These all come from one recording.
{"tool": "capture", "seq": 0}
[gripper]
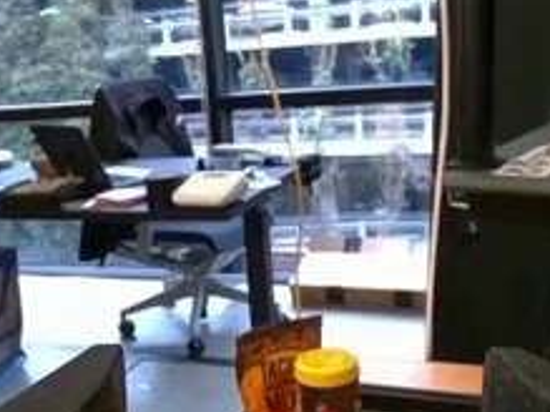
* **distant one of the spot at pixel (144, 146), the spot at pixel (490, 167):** The spot at pixel (144, 146).
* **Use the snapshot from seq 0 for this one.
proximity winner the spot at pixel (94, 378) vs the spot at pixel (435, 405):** The spot at pixel (94, 378).
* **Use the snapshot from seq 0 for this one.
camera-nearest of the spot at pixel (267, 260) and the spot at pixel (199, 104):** The spot at pixel (267, 260).
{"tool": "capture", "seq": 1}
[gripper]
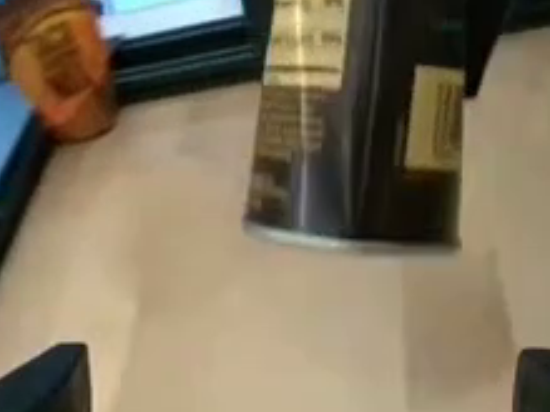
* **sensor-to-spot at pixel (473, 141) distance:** 0.5 metres.
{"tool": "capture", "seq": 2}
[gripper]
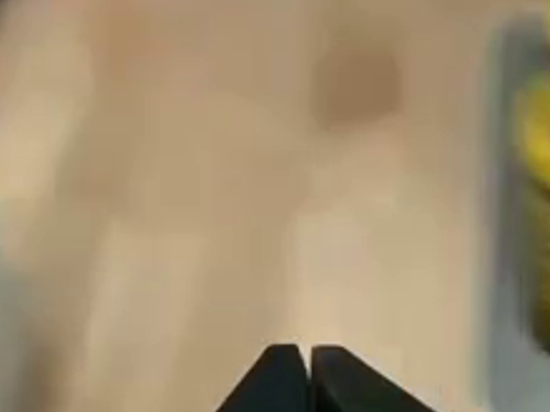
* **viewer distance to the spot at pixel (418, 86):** 0.4 metres.
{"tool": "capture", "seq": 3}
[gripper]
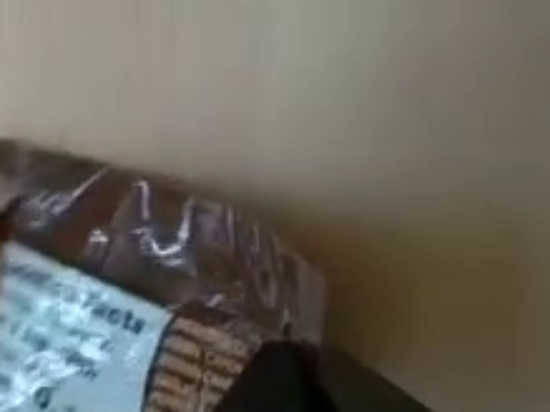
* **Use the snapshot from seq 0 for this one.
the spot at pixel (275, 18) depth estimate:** 3.5 metres.
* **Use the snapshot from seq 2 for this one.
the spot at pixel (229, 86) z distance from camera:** 0.5 metres.
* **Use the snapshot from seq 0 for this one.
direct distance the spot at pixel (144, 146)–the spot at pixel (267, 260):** 1.0 metres.
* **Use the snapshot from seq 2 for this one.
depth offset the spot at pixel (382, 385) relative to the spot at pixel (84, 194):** -0.3 metres.
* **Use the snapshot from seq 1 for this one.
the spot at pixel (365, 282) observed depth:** 0.4 metres.
